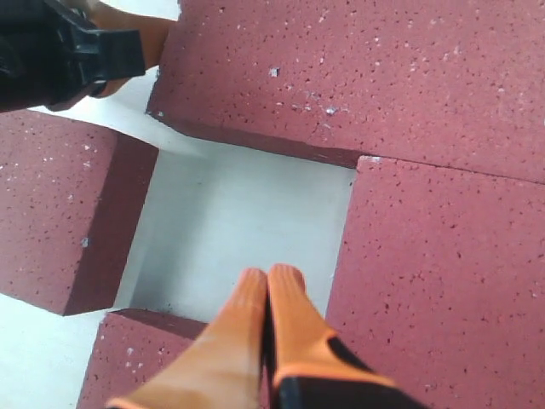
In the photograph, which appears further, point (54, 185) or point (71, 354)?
point (71, 354)

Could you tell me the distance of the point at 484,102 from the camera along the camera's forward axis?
21.4 centimetres

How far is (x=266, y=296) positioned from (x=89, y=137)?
0.719 ft

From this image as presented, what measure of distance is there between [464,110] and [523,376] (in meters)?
0.13

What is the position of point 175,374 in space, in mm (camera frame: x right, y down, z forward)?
(-15, 30, 67)

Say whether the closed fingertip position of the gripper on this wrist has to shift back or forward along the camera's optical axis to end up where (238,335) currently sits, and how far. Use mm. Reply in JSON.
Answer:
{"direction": "back", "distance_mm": 40}

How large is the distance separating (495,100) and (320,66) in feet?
0.30

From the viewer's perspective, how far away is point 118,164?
0.903 feet

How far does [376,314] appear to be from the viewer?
20.9cm

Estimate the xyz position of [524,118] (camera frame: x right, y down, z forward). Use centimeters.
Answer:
(12.4, -3.4, 20.8)

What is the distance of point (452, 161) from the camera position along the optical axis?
0.21 meters

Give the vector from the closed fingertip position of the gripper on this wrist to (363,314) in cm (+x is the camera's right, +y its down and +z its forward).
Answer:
(4.6, 3.2, 9.0)

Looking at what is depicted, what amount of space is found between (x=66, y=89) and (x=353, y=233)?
6.12 inches

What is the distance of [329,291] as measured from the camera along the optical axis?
26.5 centimetres

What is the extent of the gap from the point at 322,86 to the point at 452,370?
15.7 cm

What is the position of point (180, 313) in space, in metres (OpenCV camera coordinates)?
(-0.062, 0.086, 0.288)

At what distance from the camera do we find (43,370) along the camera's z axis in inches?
12.10

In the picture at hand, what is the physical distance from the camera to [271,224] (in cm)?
28.3

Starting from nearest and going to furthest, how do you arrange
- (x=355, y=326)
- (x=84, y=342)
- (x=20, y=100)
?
(x=20, y=100) < (x=355, y=326) < (x=84, y=342)

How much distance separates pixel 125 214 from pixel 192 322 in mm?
88

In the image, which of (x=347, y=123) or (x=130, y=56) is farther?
(x=347, y=123)

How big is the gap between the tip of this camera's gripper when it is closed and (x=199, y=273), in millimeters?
179

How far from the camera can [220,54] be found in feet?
0.84

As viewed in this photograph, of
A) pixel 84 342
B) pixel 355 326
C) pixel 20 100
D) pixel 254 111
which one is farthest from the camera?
pixel 84 342

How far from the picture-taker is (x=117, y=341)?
9.47 inches

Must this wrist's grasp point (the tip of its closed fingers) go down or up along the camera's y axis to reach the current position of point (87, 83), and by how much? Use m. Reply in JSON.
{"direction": "up", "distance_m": 0.079}
